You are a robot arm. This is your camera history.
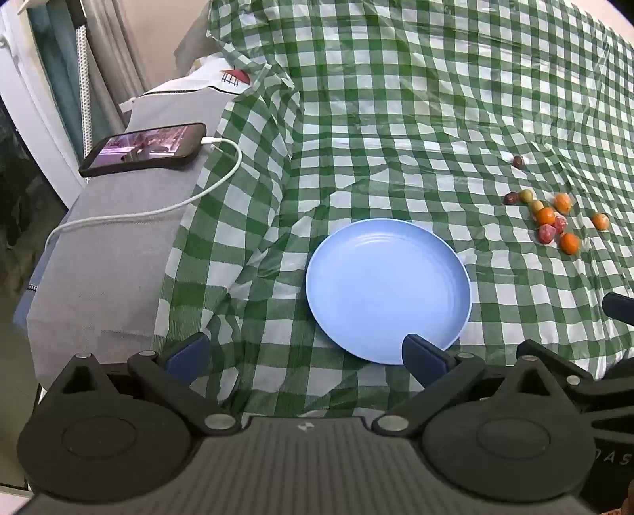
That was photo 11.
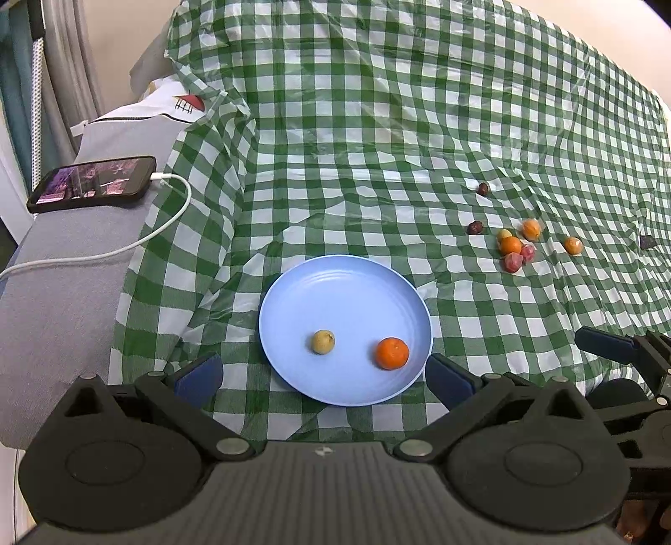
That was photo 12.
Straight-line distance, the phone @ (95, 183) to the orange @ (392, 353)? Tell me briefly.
My estimate is 37.3 cm.
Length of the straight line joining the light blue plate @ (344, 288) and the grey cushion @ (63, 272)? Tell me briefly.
Estimated: 32.0 cm.
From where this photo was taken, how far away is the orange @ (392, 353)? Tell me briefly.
Its depth is about 32.2 cm.
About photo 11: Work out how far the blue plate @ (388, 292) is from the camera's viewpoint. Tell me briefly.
34.4 cm from the camera.
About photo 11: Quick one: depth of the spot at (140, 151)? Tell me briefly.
About 27.9 cm.
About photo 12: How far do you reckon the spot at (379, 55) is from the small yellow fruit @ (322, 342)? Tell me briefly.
Roughly 57.7 cm.
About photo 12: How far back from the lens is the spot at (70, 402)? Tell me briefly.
6.3 cm or so.
